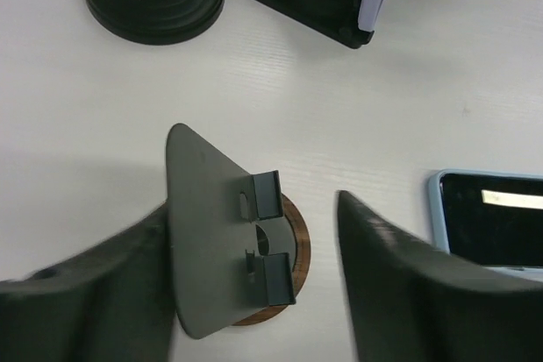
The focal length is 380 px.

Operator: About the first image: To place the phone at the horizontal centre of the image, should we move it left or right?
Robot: Left.
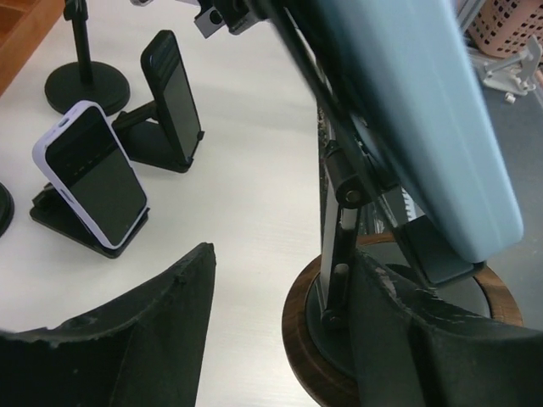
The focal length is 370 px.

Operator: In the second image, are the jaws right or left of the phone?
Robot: Left.
